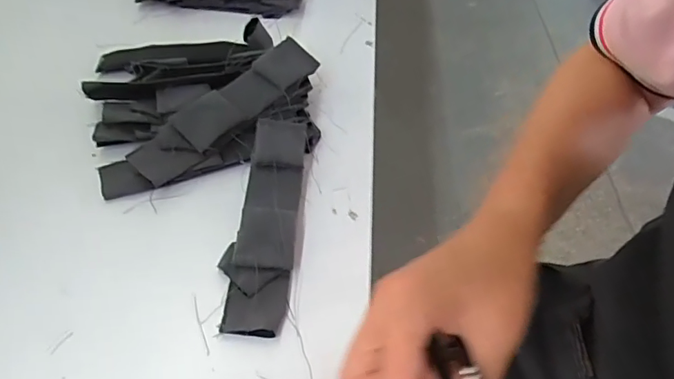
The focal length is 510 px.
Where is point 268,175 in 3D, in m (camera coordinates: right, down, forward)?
(-0.059, -0.012, 0.437)

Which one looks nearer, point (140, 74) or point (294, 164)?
point (294, 164)

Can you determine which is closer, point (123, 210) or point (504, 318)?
point (504, 318)

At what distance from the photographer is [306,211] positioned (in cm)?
43.5

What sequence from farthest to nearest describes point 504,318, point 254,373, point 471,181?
1. point 471,181
2. point 254,373
3. point 504,318

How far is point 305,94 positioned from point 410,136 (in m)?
1.042

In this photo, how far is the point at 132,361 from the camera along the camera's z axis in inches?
13.67

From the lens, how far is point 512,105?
5.809ft

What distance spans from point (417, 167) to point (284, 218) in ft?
3.658

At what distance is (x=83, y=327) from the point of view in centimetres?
36.2

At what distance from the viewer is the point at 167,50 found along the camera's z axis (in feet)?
1.939

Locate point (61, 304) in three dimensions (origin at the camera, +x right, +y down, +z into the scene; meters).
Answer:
(-0.202, 0.084, 0.372)

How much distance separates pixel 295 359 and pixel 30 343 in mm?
185

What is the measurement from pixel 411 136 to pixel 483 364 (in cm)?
132.2

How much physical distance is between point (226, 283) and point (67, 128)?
279 millimetres

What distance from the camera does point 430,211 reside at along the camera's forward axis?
145.1cm

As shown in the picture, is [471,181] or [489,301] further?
[471,181]

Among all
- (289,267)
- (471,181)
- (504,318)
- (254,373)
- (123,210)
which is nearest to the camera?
(504,318)

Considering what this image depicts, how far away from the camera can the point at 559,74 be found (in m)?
0.354

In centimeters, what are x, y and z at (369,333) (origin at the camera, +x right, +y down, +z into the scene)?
(1.5, 6.7, 23.5)

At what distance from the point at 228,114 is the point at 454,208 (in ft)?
3.585

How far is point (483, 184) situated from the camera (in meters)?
1.511

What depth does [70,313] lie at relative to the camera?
0.367m
